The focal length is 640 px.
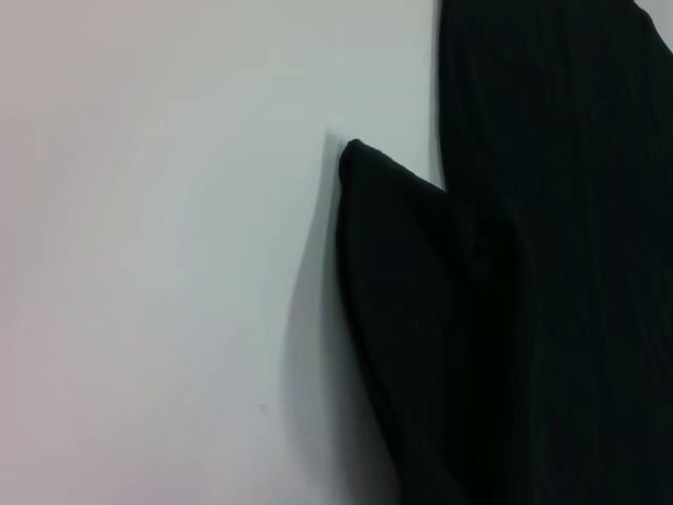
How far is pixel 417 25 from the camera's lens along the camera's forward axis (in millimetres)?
345

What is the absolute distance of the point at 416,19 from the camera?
0.346 meters
